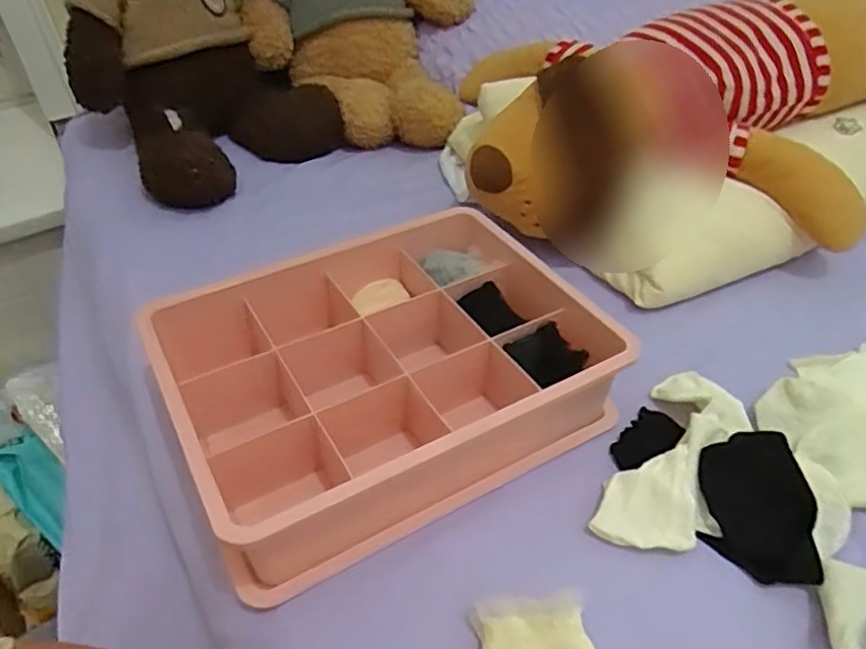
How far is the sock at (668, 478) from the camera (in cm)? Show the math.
Edges: (711, 380), (643, 549)
True span ≈ 12.6 cm
Span in pixels = √((711 − 643)² + (549 − 380)²) = 182 px
Focal length ≈ 630 px
Distance from the camera = focal length × true span / span in pixels = 630 × 12.6 / 182 = 43.6 cm
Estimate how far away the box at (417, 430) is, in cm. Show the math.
Edges: (199, 496), (631, 333)
True span ≈ 34.0 cm
Span in pixels = √((631 − 199)² + (496 − 333)²) = 462 px
Distance from the camera = focal length × true span / span in pixels = 630 × 34.0 / 462 = 46.4 cm
